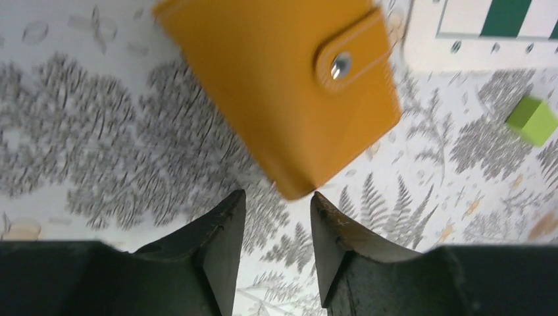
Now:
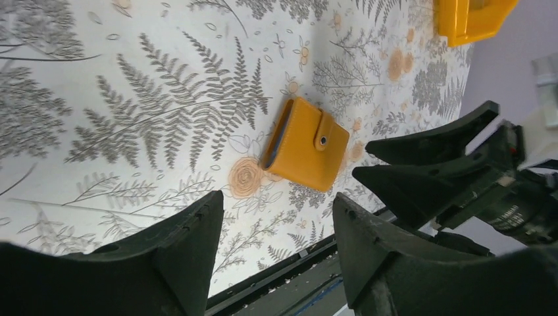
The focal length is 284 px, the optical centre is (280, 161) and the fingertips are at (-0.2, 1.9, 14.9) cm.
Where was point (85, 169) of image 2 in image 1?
[267, 267]
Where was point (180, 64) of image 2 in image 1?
[381, 200]
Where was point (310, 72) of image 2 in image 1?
[468, 221]
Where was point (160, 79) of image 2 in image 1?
[359, 209]
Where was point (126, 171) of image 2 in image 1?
[291, 274]
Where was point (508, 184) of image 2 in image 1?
out of view
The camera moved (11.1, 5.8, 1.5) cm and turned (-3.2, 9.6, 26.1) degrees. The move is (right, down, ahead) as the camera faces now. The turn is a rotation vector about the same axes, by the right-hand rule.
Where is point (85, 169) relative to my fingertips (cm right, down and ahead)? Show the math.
Same point in image 1: (267, 267)
Lens distortion: small
Without the rotation = (267, 267) rotated by (3.2, -9.6, -26.1) degrees = (265, 256)
Shift in x = 265 − 85 = 180 px
Pixels from centre = 265 − 280 = -15 px
Depth = (focal length × move right − pixels from centre × move ahead) / shift = (284 × 11.1 − (-15) × 1.5) / 180 = (3152.4 − (-22.5)) / 180 = 3174.9 / 180 = 17.6 cm
Right of the camera ≈ -12.3 cm
Down from the camera ≈ 0.5 cm
Offset = (right, down, depth) − fingertips = (-12.3, 0.5, 17.6) − (-0.2, 1.9, 14.9) = (-12.1, -1.4, 2.7) cm
If I closed now, would that point be between the fingertips? no
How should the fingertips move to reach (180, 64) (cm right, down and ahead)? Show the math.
Same point in image 1: (381, 200)
Lens distortion: small
Without the rotation = (381, 200) rotated by (3.2, -9.6, -26.1) degrees = (334, 147)
Shift in x = 334 − 180 = 154 px
Pixels from centre = 334 − 280 = 54 px
Depth = (focal length × move right − pixels from centre × move ahead) / shift = (284 × 11.1 − 54 × 1.5) / 154 = (3152.4 − 81) / 154 = 3071.4 / 154 = 19.9 cm
Right of the camera = (x − centre x) × depth / focal length = (180 − 280) × 19.9 / 284 = -7.0 cm
Down from the camera = (y − centre y) × depth / focal length = (64 − 161) × 19.9 / 284 = -6.8 cm
Offset = (right, down, depth) − fingertips = (-7.0, -6.8, 19.9) − (-0.2, 1.9, 14.9) = (-6.8, -8.7, 5.0) cm
If I closed now, would that point be between the fingertips? no
